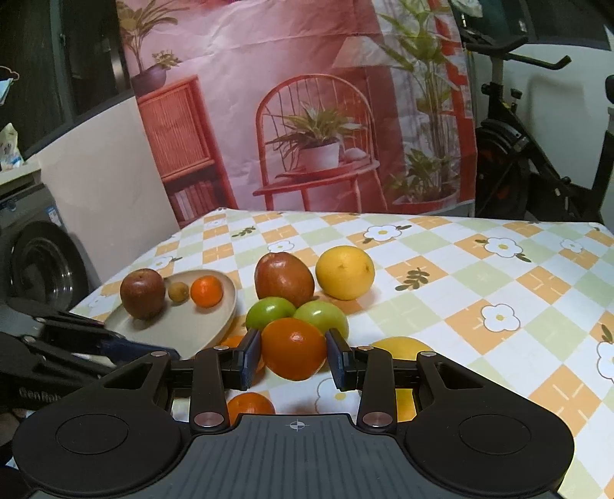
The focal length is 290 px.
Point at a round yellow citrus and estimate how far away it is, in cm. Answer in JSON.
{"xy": [344, 271], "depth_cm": 26.5}
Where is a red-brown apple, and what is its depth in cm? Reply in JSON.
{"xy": [284, 278], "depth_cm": 27.6}
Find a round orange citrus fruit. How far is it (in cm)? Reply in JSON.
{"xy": [293, 347], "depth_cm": 13.8}
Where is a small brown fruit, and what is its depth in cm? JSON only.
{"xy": [178, 291], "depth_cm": 35.1}
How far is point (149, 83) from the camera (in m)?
0.670
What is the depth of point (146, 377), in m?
0.083
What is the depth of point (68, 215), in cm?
103.9
